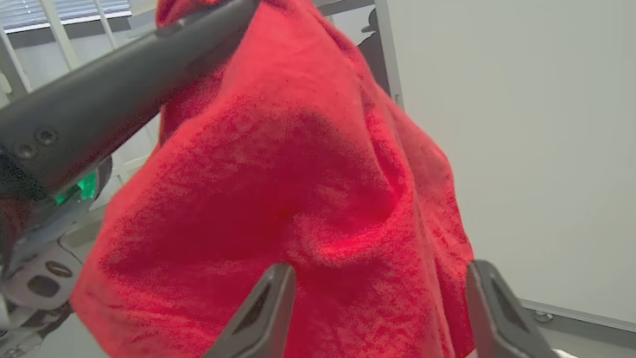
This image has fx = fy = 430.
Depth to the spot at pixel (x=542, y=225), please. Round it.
approximately 70 cm

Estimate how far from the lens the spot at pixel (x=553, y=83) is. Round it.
approximately 61 cm

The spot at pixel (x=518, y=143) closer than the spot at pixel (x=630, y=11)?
no

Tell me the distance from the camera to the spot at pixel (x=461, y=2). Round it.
approximately 66 cm

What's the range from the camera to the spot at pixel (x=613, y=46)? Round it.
approximately 54 cm

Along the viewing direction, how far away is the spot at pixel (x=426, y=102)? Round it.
approximately 77 cm

